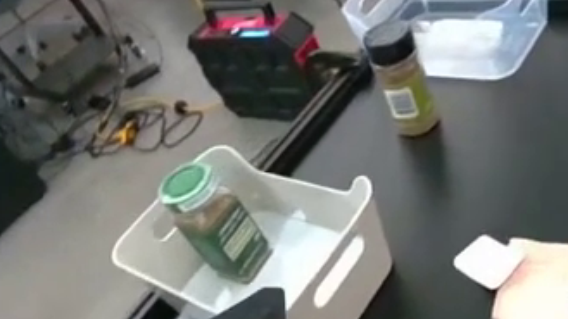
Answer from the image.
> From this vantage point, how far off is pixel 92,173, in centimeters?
~266.4 cm
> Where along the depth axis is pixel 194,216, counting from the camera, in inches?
~17.6 in
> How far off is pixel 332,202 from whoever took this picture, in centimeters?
~45.7 cm
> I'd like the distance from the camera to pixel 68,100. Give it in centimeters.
~328.8 cm
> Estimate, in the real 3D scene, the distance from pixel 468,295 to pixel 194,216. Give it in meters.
~0.217 m
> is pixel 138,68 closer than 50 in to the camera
Nope
